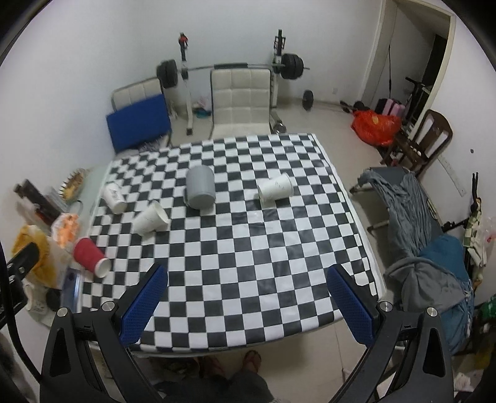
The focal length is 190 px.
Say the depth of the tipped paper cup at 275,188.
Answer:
Approximately 53.0 centimeters.
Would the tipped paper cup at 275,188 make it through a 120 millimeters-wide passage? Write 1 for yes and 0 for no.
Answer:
1
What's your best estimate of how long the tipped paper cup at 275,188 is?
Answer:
It's about 9.9 centimeters long.
